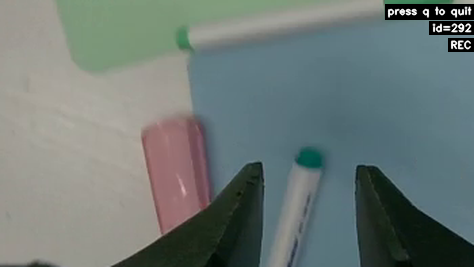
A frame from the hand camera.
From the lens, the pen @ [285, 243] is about 23.9 centimetres away.
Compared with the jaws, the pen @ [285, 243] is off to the left.
